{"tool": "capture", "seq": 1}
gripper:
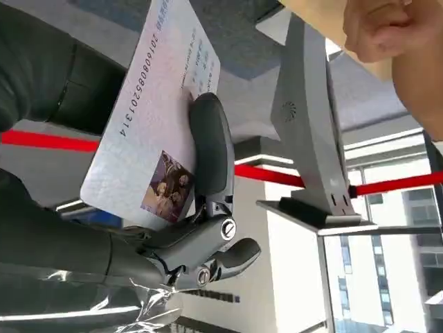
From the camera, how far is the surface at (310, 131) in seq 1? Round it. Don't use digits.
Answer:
Four feet
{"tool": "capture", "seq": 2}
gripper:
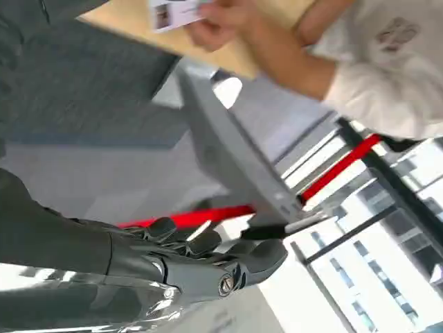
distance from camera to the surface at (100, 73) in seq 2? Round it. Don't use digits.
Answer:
Five feet
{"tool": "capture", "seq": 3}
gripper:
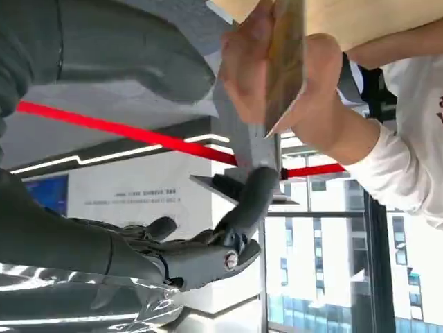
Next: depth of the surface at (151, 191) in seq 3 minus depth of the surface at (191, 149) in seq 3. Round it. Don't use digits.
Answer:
Eight feet
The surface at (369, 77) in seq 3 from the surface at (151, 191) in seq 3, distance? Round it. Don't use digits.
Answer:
Ten feet
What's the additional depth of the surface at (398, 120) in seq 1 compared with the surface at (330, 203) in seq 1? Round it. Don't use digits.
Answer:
Seven feet
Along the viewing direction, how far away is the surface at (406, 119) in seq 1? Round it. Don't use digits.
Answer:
Eleven feet
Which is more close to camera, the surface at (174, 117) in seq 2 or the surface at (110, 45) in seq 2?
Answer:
The surface at (110, 45) in seq 2
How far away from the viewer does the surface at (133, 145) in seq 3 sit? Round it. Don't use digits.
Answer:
Thirteen feet
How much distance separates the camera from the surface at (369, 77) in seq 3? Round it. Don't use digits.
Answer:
Three feet
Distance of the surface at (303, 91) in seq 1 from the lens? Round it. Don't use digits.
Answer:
Four feet
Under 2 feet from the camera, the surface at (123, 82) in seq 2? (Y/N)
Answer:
N
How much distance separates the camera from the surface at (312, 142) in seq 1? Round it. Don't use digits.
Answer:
Four feet
